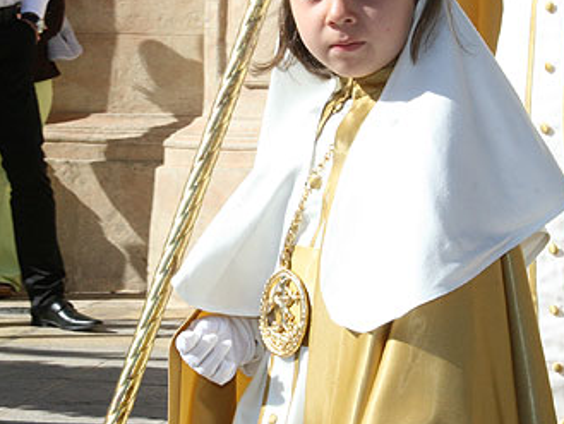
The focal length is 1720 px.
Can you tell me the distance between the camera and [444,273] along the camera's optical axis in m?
2.55

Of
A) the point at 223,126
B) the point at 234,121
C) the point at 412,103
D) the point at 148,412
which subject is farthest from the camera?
the point at 234,121

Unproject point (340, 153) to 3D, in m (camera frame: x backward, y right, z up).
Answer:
(-2.81, 0.10, 0.10)

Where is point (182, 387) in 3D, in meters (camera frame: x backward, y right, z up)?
(-3.01, -0.17, -0.31)

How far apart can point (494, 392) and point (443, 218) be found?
0.27 m

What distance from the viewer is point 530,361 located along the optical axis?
2.64 meters

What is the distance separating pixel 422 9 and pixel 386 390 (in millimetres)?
622

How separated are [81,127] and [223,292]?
547cm

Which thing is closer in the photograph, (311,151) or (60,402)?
(311,151)

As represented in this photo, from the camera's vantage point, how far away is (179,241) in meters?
3.29

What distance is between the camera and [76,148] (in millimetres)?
8246

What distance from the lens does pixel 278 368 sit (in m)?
2.83

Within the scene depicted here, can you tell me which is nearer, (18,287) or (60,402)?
(60,402)

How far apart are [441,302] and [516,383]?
0.60 ft

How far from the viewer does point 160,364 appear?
21.2 feet

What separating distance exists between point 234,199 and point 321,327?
14.2 inches

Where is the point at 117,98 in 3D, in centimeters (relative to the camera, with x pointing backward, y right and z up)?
(-847, -81, 56)

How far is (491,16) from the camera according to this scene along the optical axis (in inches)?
146

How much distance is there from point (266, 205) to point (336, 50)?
0.34 m

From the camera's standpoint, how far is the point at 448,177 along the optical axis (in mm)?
2593

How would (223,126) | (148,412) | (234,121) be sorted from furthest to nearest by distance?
(234,121)
(148,412)
(223,126)

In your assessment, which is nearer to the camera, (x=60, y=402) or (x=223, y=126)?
(x=223, y=126)

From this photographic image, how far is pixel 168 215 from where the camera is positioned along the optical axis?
769 cm
